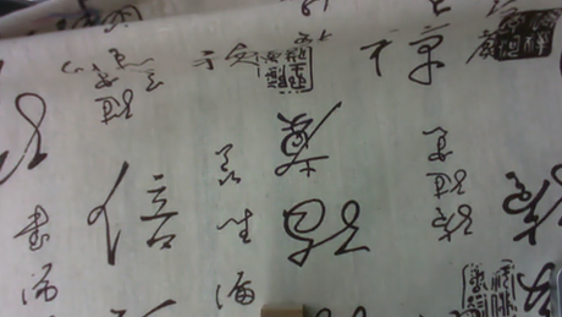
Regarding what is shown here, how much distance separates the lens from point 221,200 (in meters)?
0.274

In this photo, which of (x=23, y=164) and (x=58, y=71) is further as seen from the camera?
(x=23, y=164)

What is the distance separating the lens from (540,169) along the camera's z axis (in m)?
0.272

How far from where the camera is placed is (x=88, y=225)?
0.899 feet

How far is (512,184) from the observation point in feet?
0.889

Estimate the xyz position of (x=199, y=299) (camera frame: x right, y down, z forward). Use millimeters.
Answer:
(-40, 69, 269)

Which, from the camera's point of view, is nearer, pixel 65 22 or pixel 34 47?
pixel 34 47

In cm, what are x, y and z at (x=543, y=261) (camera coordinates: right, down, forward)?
(12.9, 5.0, 26.8)

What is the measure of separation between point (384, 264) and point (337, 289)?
26 mm

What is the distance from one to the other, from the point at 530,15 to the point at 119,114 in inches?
8.15

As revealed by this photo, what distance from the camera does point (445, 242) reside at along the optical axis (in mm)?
268

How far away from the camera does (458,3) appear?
24.8 centimetres

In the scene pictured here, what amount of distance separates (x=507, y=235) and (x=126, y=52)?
19.8 cm

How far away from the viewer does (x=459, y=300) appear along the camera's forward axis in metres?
0.266

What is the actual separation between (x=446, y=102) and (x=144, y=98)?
0.152 m

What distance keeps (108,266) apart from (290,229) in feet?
0.299

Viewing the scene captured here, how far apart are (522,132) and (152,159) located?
0.186 m

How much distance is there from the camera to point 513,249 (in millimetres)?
268

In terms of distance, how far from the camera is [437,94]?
0.280 m

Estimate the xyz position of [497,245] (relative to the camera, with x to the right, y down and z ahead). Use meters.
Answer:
(0.106, 0.043, 0.268)

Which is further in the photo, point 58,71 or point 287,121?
point 287,121
